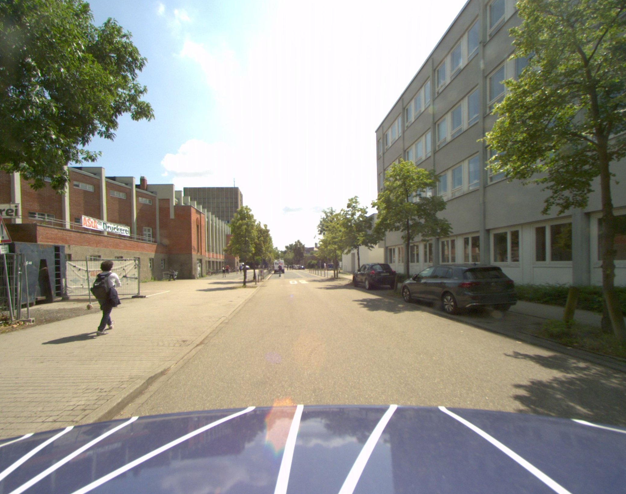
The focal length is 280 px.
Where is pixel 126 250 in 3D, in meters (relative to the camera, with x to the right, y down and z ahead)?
(-16.51, 0.40, 23.62)

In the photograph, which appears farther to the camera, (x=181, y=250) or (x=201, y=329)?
(x=181, y=250)

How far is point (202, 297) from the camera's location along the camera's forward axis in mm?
14590

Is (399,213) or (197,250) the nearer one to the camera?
(399,213)

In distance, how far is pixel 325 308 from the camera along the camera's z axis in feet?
33.4

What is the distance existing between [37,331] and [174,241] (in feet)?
91.0

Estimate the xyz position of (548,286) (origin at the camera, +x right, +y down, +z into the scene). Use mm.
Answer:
(9547, 1633, 11570)

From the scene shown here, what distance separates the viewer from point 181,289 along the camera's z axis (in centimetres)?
1918

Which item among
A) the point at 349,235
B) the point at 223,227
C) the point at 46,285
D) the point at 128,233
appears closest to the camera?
the point at 46,285

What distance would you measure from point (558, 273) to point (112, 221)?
34.4 metres

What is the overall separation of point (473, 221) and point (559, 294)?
7569mm

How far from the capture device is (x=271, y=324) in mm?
7709

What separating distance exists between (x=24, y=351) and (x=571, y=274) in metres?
16.5

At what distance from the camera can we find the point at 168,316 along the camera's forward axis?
8.97 meters

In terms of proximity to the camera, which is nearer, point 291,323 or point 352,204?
point 291,323

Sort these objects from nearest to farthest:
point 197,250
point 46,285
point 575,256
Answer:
1. point 575,256
2. point 46,285
3. point 197,250

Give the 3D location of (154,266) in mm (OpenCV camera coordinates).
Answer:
(-17168, 2093, 28935)

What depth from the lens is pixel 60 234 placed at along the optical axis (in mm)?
16488

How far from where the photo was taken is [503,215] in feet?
45.1

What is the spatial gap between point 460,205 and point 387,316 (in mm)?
11498

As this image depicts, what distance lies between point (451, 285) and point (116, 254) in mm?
24627

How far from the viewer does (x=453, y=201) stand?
17680 mm

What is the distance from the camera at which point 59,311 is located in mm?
10518
